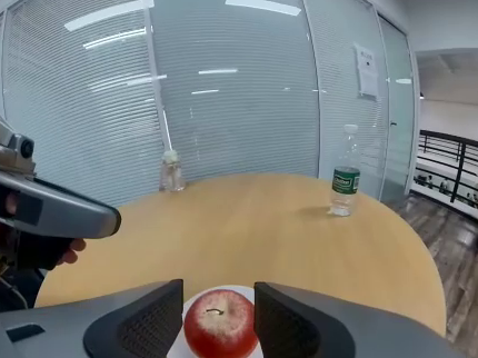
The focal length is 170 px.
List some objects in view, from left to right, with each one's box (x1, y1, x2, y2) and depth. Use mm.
- clear glass bottle: [159, 150, 186, 192], 742 mm
- clear glass bottle: [330, 125, 360, 216], 346 mm
- plastic bottle green label: [332, 168, 360, 195], 346 mm

